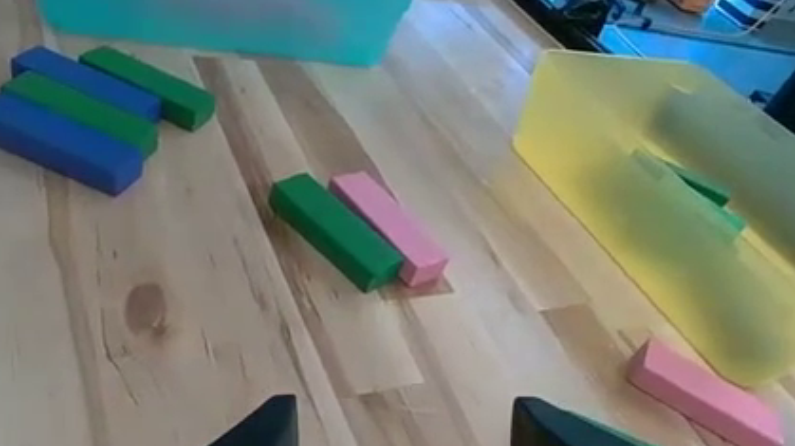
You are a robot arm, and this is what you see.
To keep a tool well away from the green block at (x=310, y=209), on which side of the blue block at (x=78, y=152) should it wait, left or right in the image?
left
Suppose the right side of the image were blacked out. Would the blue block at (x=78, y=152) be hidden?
no
